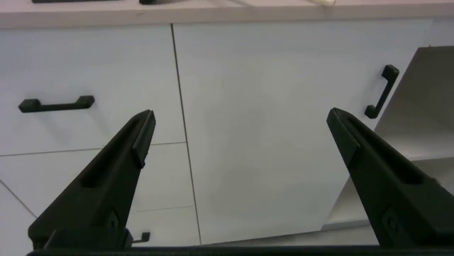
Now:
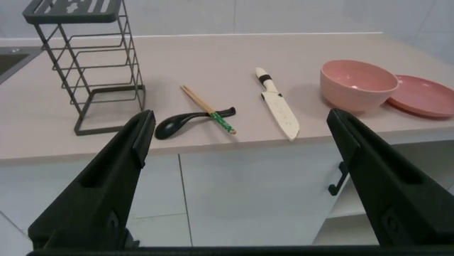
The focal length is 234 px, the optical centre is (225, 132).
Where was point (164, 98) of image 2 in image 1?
out of view
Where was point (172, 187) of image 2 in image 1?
[165, 93]
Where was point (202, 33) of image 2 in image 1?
out of view
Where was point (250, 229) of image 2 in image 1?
[264, 174]
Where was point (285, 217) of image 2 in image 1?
[307, 157]
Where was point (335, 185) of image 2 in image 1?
[375, 105]
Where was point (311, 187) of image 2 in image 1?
[343, 107]
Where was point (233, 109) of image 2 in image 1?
out of view
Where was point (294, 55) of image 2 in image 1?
out of view
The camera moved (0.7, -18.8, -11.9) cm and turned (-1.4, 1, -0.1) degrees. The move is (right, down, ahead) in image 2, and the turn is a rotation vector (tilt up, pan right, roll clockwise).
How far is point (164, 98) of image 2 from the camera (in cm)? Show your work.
Same point in image 1: out of view, so can't triangulate
Depth by eye ≈ 52.7 cm
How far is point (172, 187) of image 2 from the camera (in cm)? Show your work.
Same point in image 1: (165, 93)
Lens distortion: small
With the camera's turn undone = (165, 93) rotated by (1.4, -1, 0.1) degrees = (160, 87)
Disparity in y = 87 − 187 = -100 px
Pixels from centre = 87 − 132 = -45 px
Depth = (focal length × move down − pixels from centre × move ahead) / disparity = (234 × (-18.8) − (-45) × (-11.9)) / (-100) = (-4399.2 − 535.5) / (-100) = -4934.7 / (-100) = 49.3 cm
